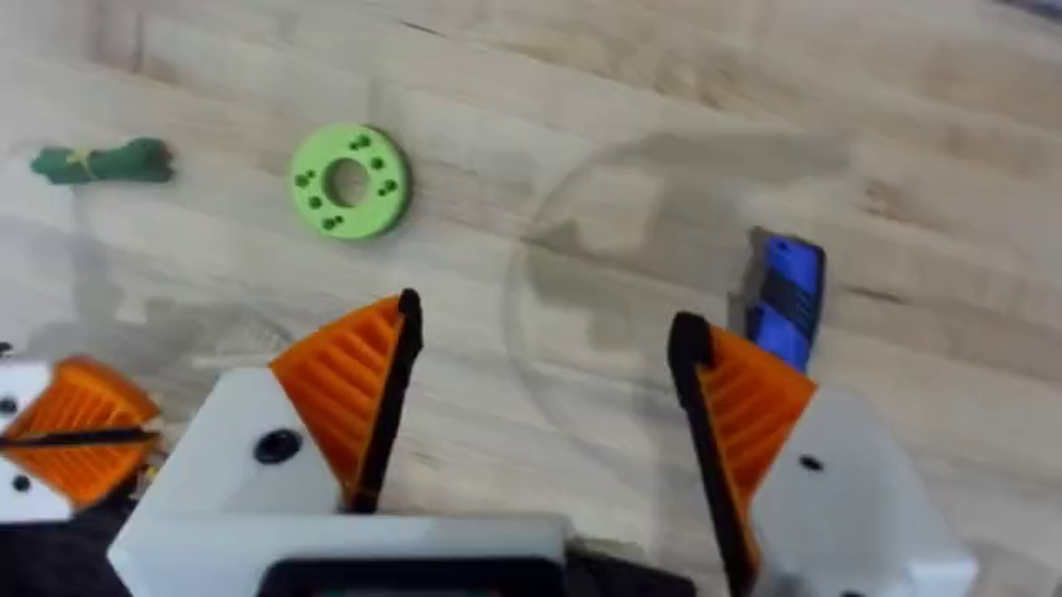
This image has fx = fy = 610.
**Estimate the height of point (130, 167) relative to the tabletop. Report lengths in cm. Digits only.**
2.4

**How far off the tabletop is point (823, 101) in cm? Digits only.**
0.0

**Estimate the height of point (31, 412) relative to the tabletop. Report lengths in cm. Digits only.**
17.6

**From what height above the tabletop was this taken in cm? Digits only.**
47.3

